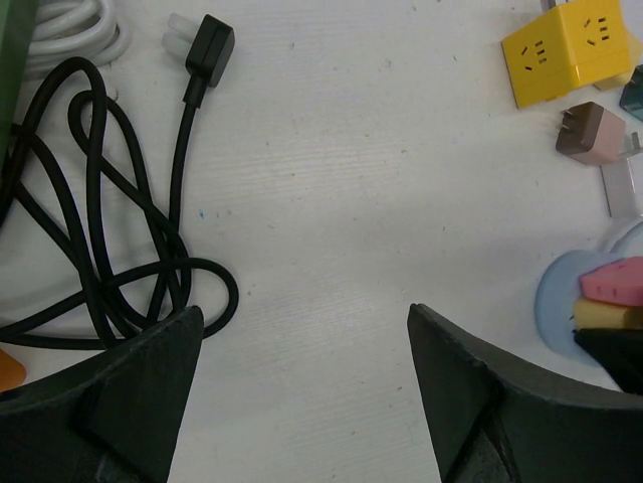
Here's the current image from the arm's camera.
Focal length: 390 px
<question>Between the brown adapter @ x=594, y=131 and the spot at pixel x=530, y=266, what's the distance, in cm? Roughly is fine.</question>
<answer>12 cm</answer>
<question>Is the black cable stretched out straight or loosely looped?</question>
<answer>Loosely looped</answer>
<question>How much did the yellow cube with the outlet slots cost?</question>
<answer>Can't tell from the photo</answer>
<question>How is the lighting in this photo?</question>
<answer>The lighting is rather dim and soft, with no harsh glare on the white surface.</answer>
